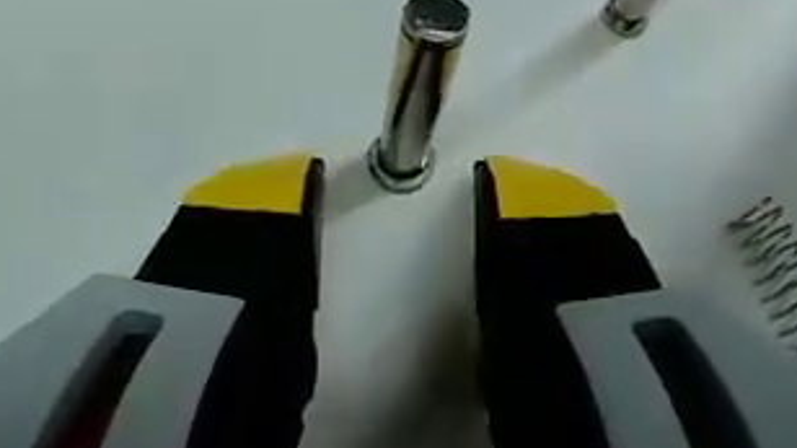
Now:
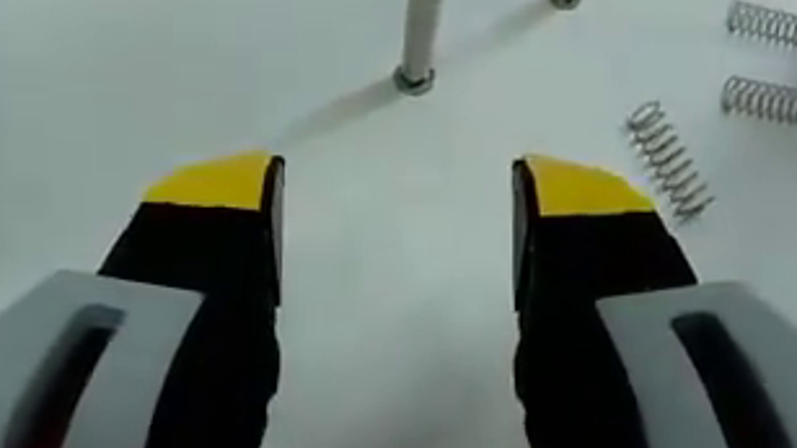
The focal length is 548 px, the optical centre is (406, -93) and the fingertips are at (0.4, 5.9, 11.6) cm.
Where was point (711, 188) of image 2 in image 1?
out of view
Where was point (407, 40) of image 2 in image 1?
[393, 110]
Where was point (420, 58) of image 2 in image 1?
[414, 140]
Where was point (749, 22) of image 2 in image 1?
out of view
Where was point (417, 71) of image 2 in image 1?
[409, 157]
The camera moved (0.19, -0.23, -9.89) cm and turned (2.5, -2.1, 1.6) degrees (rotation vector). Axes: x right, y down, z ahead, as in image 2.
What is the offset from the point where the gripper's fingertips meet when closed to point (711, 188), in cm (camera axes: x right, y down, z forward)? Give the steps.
Match in image 1: out of view, so can't triangulate
Depth by eye ≈ 17.7 cm
Right of the camera ≈ 12.4 cm
Down from the camera ≈ 11.4 cm
From the fingertips = (right, down, depth) − fingertips = (12.4, 11.4, 17.7) − (0.4, 5.9, 11.6) = (12.0, 5.5, 6.1) cm
Between the fingers? no
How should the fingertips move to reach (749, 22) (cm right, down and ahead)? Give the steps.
Match in image 1: out of view, so can't triangulate
Depth by eye ≈ 25.6 cm
Right of the camera ≈ 19.0 cm
Down from the camera ≈ 6.3 cm
From the fingertips = (right, down, depth) − fingertips = (19.0, 6.3, 25.6) − (0.4, 5.9, 11.6) = (18.6, 0.4, 14.0) cm
Between the fingers? no
